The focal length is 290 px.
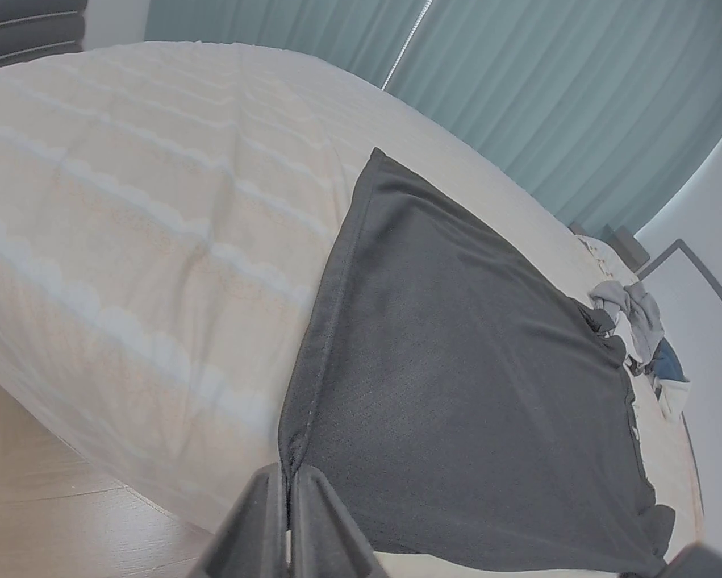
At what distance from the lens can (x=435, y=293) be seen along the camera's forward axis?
0.23 meters

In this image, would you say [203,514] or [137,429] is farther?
[203,514]

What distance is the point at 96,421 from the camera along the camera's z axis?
0.379 ft

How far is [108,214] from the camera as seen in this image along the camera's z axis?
0.437 ft

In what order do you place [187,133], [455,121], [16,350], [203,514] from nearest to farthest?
[16,350]
[203,514]
[187,133]
[455,121]

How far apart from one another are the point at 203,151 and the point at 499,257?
339 millimetres

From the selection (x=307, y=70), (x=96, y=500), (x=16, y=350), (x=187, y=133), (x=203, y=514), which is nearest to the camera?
(x=16, y=350)

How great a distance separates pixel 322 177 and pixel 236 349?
21.1 centimetres

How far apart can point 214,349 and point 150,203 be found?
0.11 metres

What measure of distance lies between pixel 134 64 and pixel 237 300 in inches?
17.63

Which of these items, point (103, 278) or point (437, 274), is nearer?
point (103, 278)

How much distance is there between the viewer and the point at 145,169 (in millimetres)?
170

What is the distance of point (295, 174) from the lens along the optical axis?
0.876 ft

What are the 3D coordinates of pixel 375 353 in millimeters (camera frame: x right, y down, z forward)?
(9, 35, 164)

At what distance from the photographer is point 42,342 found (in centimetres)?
9.4

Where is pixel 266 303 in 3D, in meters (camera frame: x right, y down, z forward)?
(-0.052, 0.008, 0.158)

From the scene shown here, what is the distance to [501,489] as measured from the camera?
0.15 metres

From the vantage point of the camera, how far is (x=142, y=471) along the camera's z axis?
0.444 ft

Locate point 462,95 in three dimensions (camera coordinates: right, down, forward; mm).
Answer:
(576, -1011, 1430)

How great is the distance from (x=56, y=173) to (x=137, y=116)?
12.1 cm

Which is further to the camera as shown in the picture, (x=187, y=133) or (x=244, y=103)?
(x=244, y=103)

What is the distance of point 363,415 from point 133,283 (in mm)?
135

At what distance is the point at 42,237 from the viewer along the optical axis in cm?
10.3
